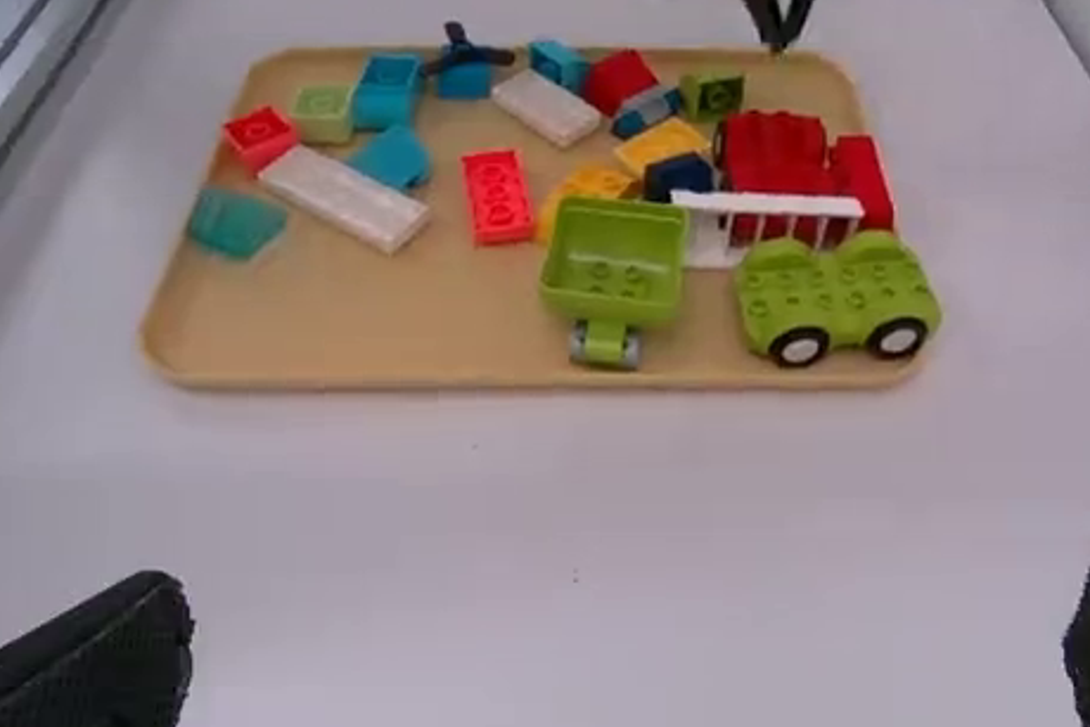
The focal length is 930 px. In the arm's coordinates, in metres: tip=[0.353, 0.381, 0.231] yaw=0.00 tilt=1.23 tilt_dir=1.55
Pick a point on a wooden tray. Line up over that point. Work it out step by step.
Wooden tray: at (325, 311)
Where the gripper would land: below the image
Offset right in the image: about -0.141 m
Offset up in the image: about 0.272 m
Image right, in the arm's axes = (cos(yaw), sin(yaw)) = (cos(0.00), sin(0.00)) = (1.000, 0.000)
Image up, in the arm's axes = (-sin(yaw), cos(yaw)) = (0.000, 1.000)
Move = offset right * image right + offset up * image up = -0.141 * (1.000, 0.000) + 0.272 * (0.000, 1.000) = (-0.141, 0.272) m
Goal = tip + move = (0.353, 0.381) + (-0.141, 0.272) = (0.212, 0.653) m
Length of the move = sqrt((-0.141)^2 + 0.272^2) = 0.306 m
Lined up before the move (within 0.02 m)? 0.306 >= 0.02, so no
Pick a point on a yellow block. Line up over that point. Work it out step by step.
Yellow block: at (671, 138)
Where the gripper would land: below the image
Offset right in the image: about 0.033 m
Offset up in the image: about 0.385 m
Image right, in the arm's axes = (cos(yaw), sin(yaw)) = (cos(0.00), sin(0.00)) = (1.000, 0.000)
Image up, in the arm's axes = (-sin(yaw), cos(yaw)) = (0.000, 1.000)
Move = offset right * image right + offset up * image up = 0.033 * (1.000, 0.000) + 0.385 * (0.000, 1.000) = (0.033, 0.385) m
Goal = tip + move = (0.353, 0.381) + (0.033, 0.385) = (0.386, 0.766) m
Length of the move = sqrt(0.033^2 + 0.385^2) = 0.386 m
Lined up before the move (within 0.02 m)? 0.386 >= 0.02, so no
